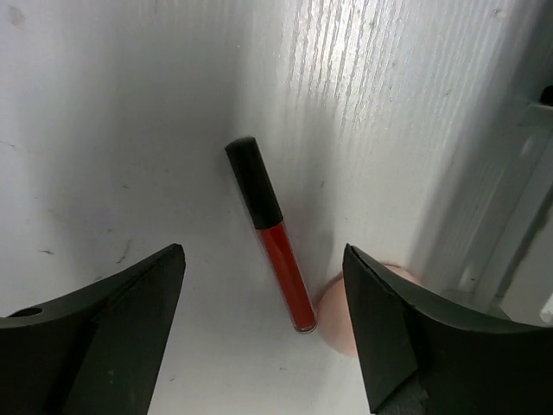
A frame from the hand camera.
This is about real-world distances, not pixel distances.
distance from the point at x=57, y=191 to the point at x=139, y=341 is roughly 0.09 metres
Taking depth into account, the point at x=162, y=219 and the point at x=144, y=210 are 0.01 metres apart.
The point at x=294, y=111 appears at a camera distance of 0.14 metres.
distance from the point at x=301, y=113 to the point at x=210, y=120 is roughly 0.04 metres
The z-distance from the camera to the point at x=139, y=341 is 0.10 metres.
Seen from the camera, the point at x=57, y=191 lies at a depth of 0.15 metres.
The distance from the camera to the point at x=162, y=219 is 0.16 metres.
The depth of the point at x=144, y=210 is 0.16 metres.
